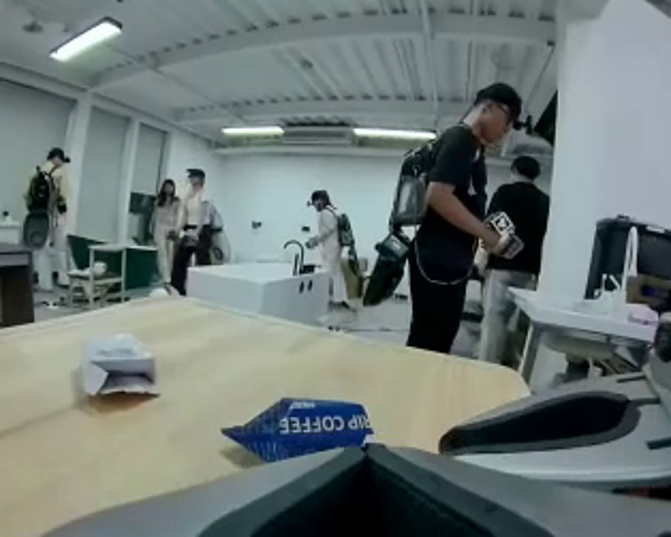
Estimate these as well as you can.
[request] Tell me the distance between the camera and the spot at column 377, row 63. Measure in m.
[reply] 3.22 metres
[request] Less than 3 metres from the camera: is that where the spot at column 240, row 161 is?
[reply] no
[request] How much distance separates the camera from the spot at column 524, row 321? Measure in m.
[reply] 2.09 metres
[request] Let me check the distance from the spot at column 430, row 437 to the spot at column 313, row 140. Measure in m.
[reply] 4.85 metres
[request] I want to know how far the spot at column 381, row 129 is from the camera. Measure in m.
[reply] 4.34 metres
